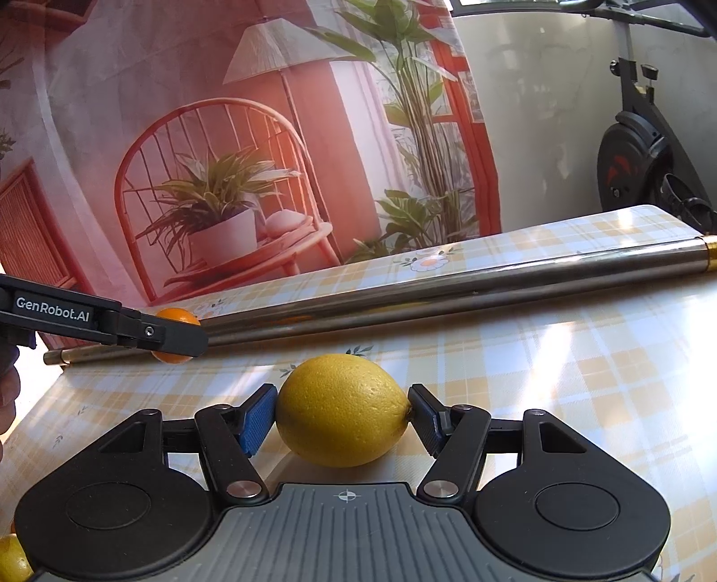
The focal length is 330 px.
please estimate depth for the lemon located at (x=343, y=409)
Measure in centimetres. Number only.
12.0
Guess how far point (x=345, y=193) is from the lens. Measure in centimetres. Number only.
70.1
Which is closer to where the photo was taken from, point (x=202, y=139) or point (x=414, y=98)?
point (x=202, y=139)
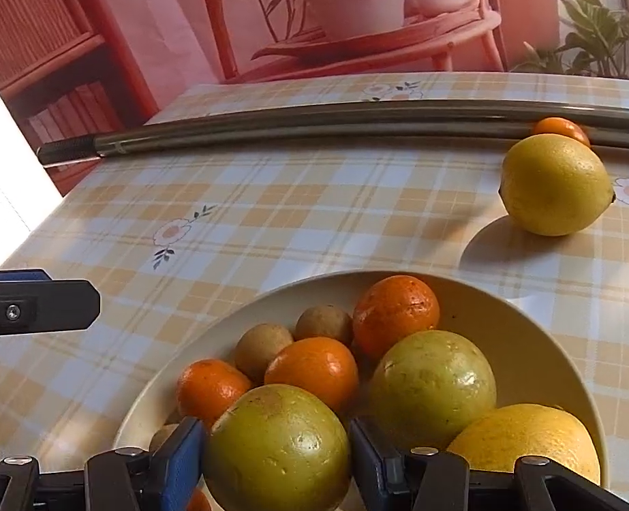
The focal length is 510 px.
please estimate depth for point (x=12, y=346)
Measure in centimetres. Number only.
32.5
Guess how far point (x=223, y=469) is from the lens. Measure in centimetres. Number only.
11.5
Which is closer to where the photo was taken from, the long metal pole located at (x=369, y=119) or the loose lemon located at (x=555, y=184)?
loose lemon
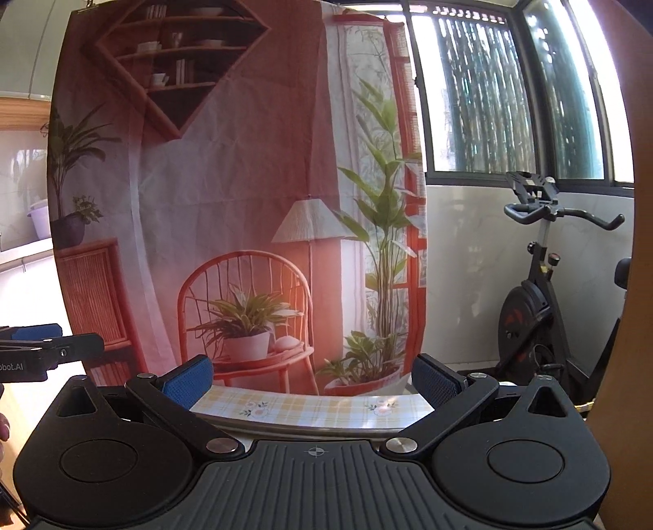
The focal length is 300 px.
please estimate depth for point (x=169, y=252)
Measure in centimetres. Number only.
74.7
Guess how far the black exercise bike located at (x=531, y=314) is from the lens. Measure in centimetres. Number only.
104.2
Which is closer to where the photo was taken from, point (x=498, y=223) or point (x=255, y=155)?
point (x=255, y=155)
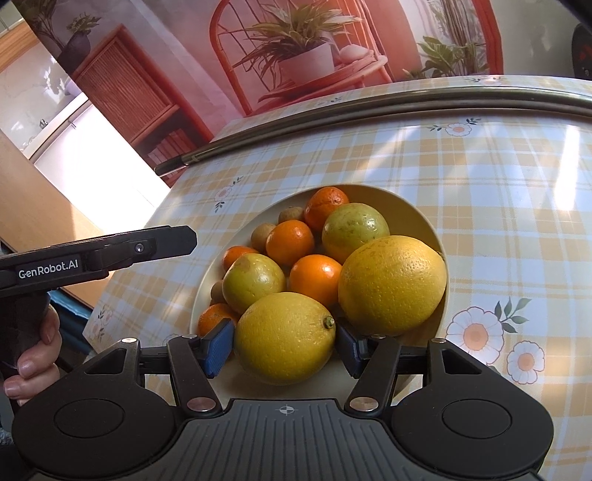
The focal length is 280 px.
please estimate depth for the cream bowl located at (x=422, y=221)
Measure in centimetres. Number only.
17.0
Guess how far the yellow lemon-like fruit located at (x=285, y=339) is from the lens. Measure in centimetres. Number only.
11.7
Which is closer to where the photo was taken from, point (x=73, y=267) or point (x=167, y=259)?
point (x=73, y=267)
